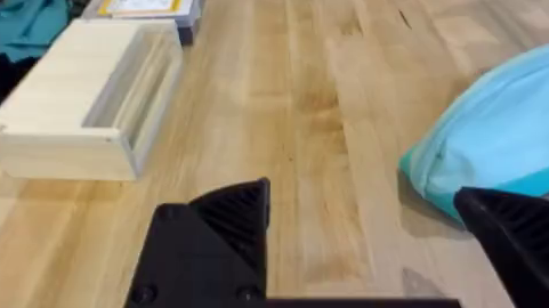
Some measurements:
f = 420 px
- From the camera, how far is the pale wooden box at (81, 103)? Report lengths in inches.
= 13.3
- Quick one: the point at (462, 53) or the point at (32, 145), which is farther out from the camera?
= point at (462, 53)
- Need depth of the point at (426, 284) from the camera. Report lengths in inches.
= 10.9
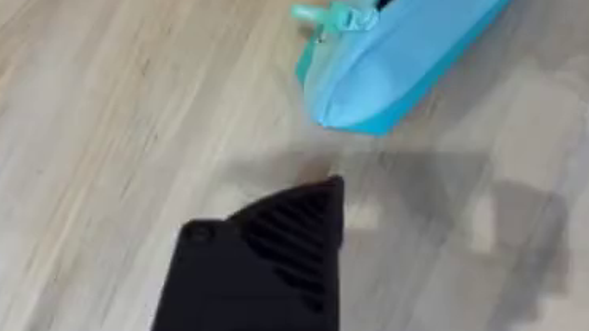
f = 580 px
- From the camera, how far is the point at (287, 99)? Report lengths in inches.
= 15.6
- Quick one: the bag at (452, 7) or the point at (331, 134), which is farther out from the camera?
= point at (331, 134)
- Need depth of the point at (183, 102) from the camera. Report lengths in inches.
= 15.9
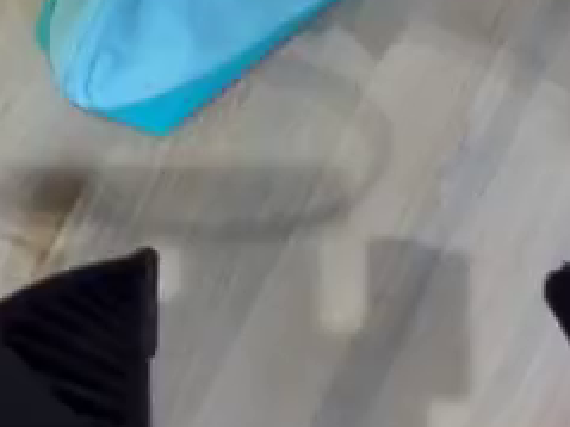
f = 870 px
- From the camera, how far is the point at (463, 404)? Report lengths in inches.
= 15.7
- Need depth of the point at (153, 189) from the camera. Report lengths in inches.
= 15.1
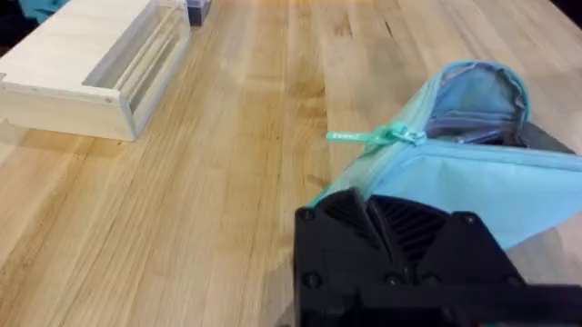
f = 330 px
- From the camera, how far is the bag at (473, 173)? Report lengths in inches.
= 8.0
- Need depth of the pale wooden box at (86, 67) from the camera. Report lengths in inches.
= 11.0
